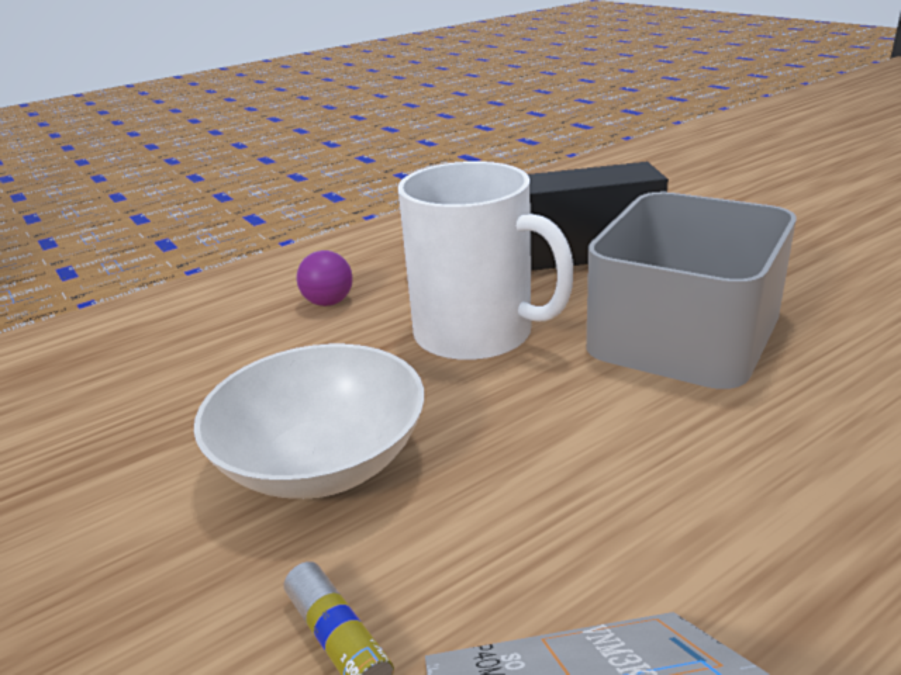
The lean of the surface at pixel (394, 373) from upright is 22°.
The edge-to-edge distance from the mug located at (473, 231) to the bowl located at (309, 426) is 0.061m.
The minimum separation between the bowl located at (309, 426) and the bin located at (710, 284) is 0.129m.
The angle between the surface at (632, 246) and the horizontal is 90°.
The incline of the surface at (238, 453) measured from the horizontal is 46°.
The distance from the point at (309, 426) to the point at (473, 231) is 0.154m.
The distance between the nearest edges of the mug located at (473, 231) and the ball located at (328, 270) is 0.059m.
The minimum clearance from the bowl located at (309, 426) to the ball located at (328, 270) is 0.110m.
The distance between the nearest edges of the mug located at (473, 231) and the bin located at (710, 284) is 0.011m.
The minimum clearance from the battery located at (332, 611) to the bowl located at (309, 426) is 0.037m.
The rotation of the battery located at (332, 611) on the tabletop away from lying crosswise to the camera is 55°.
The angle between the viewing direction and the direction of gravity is 59°.
